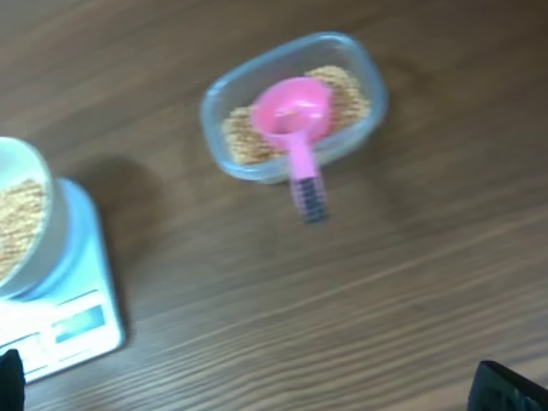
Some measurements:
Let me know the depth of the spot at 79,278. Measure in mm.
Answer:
467 mm.
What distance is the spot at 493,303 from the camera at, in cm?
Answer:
39.7 cm.
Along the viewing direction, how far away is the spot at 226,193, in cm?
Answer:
48.9 cm.
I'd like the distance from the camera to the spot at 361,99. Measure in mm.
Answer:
445 mm.
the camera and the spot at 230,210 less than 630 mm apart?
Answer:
Yes.
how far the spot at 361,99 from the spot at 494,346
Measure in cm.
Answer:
24.4 cm.
